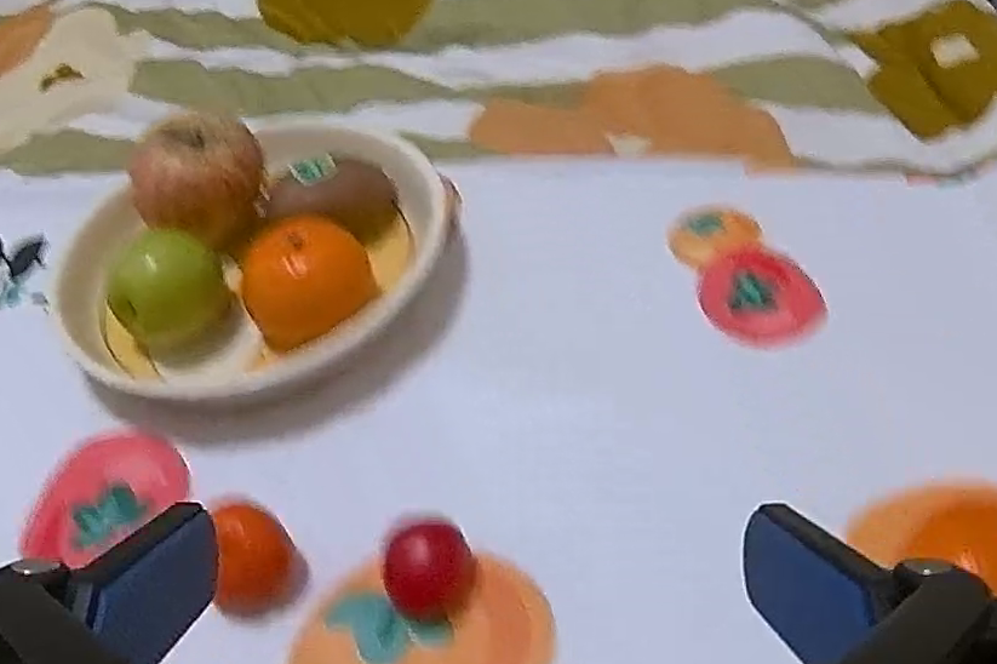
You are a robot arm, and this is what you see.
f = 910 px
Before the grasp: does the green apple seen at (166, 280) fit within a 4 cm grip aperture?
A) Yes
B) No
B
